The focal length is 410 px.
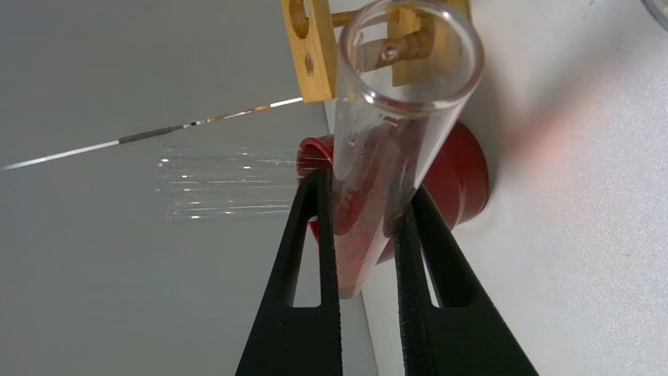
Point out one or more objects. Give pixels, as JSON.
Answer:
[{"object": "tube", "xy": [392, 118]}]

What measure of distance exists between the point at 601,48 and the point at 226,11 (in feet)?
1.020

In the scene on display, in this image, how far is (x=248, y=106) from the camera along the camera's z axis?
39.3 centimetres

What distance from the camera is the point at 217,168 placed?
0.393 m

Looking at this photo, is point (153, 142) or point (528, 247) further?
point (153, 142)

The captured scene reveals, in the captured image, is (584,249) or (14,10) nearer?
(584,249)

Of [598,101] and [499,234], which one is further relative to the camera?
[499,234]

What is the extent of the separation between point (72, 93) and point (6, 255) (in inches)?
5.96

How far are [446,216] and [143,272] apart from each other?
0.988ft

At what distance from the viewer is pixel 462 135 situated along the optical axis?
0.754 feet

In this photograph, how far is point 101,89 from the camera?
34.5 cm

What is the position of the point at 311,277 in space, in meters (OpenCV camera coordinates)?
(-0.025, 0.099, 0.449)

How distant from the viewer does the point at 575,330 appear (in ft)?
0.678

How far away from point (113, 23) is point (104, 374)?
1.078 feet

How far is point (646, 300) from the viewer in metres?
0.169

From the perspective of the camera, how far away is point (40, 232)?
34.7 cm

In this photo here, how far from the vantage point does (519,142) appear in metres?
0.206

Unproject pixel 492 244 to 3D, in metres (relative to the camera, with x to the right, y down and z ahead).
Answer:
(0.095, 0.034, 0.245)
